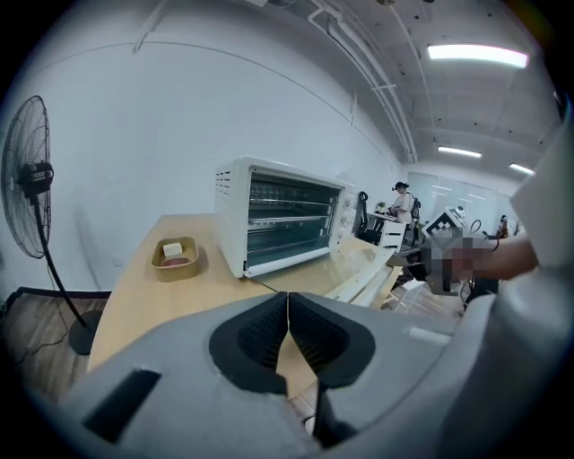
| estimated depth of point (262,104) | 93.1 centimetres |
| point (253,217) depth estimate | 30.4 centimetres |
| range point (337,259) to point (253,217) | 34.4 centimetres |
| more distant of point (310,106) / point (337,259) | point (310,106) |
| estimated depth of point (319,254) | 43.9 centimetres |
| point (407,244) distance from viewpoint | 327.8 centimetres |
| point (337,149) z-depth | 161.4 centimetres |
